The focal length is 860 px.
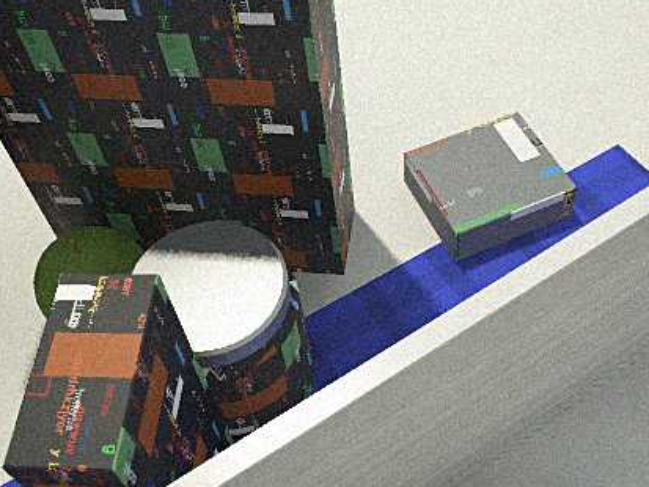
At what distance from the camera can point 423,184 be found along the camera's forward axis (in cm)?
53.8

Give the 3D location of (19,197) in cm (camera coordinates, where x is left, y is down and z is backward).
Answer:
(21.1, -3.2, -60.2)

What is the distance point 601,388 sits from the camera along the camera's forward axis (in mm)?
468

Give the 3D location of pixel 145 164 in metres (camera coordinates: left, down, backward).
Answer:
(0.098, -0.043, -0.476)

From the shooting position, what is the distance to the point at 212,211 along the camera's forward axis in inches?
19.77

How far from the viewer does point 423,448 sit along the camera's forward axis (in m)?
0.371

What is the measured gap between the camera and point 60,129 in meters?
0.464

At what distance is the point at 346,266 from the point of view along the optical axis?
54.0 cm

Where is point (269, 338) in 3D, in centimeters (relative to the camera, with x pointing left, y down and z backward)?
(2.6, 4.6, -40.8)

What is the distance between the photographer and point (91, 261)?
48.3 centimetres

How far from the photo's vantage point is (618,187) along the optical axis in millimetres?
558

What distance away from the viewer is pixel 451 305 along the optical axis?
0.515 meters
